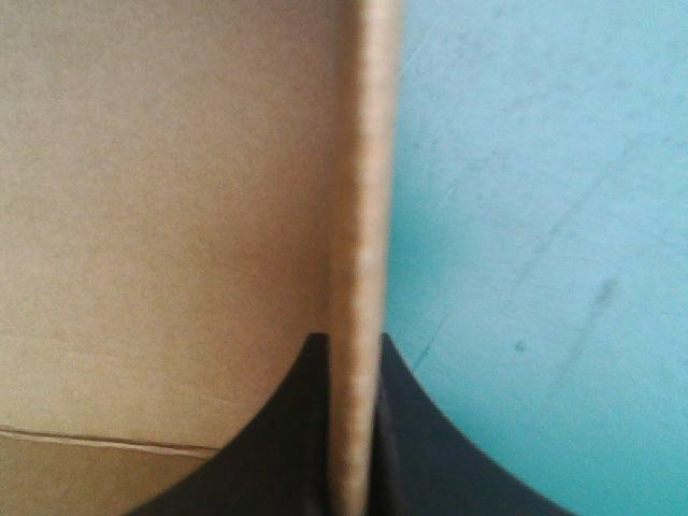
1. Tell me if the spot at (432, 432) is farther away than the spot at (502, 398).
no
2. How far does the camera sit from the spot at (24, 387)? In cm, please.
20 cm
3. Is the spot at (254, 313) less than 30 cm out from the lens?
yes
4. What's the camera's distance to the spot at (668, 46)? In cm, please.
18 cm
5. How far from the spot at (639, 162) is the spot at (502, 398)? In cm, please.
10 cm
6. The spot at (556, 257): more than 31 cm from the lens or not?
no
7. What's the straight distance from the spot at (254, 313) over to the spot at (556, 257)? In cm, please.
11 cm
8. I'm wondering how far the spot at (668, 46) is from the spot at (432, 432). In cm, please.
17 cm
